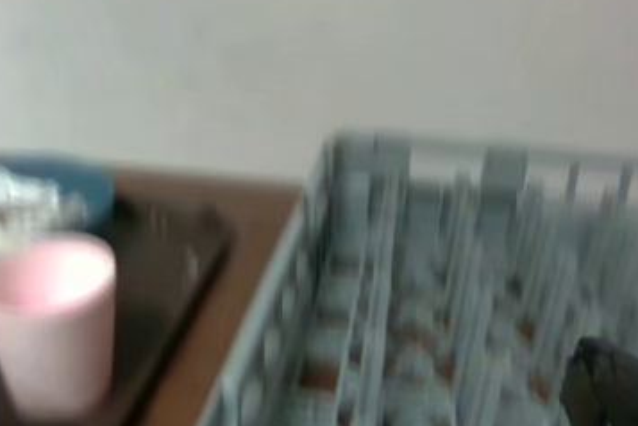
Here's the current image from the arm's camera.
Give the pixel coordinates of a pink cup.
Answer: (45, 321)
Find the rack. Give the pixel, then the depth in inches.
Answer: (508, 328), 15.2 inches
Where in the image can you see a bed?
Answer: I'd need a view that shows the bed, and this one doesn't.
